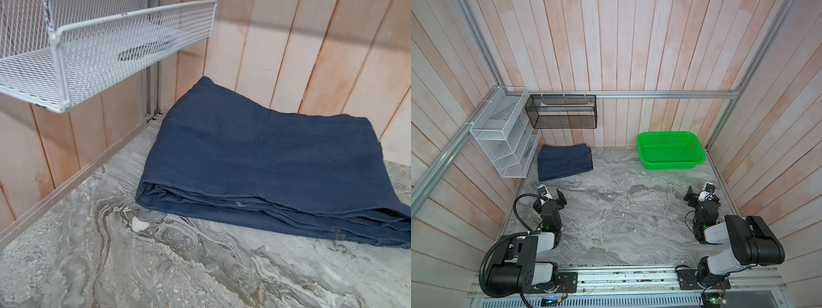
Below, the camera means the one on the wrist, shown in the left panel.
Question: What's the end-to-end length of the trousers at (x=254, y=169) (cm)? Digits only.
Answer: 29.9

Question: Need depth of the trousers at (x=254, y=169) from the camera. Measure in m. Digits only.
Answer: 0.342

